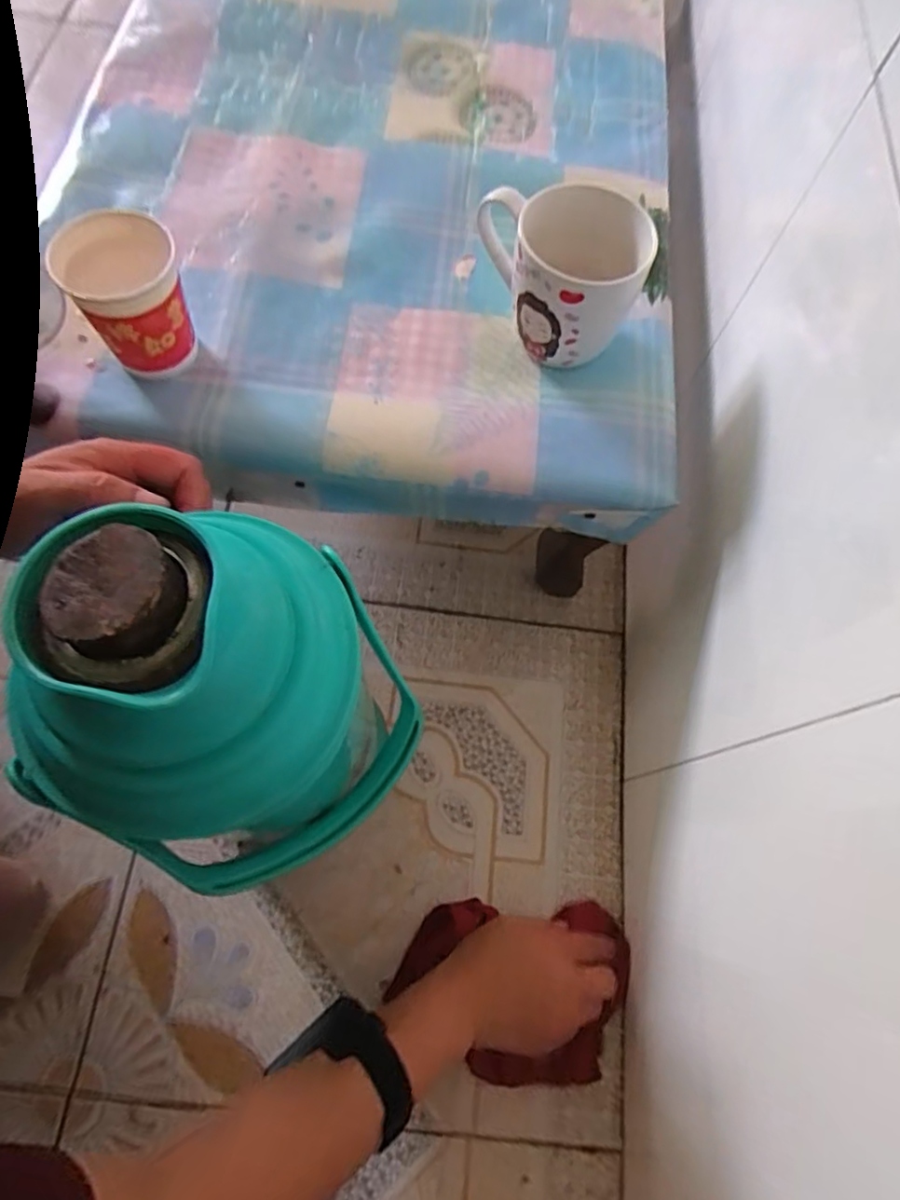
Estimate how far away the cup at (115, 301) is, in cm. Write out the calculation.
Edge pixels: (73, 219), (192, 361)
True size: about 11.7 cm
Apparent size = sqrt((192 - 73)^2 + (361 - 219)^2) = 185 px
Focal length: about 640 px
Depth = focal length * true size / apparent size = 640 * 11.7 / 185 = 40.5 cm
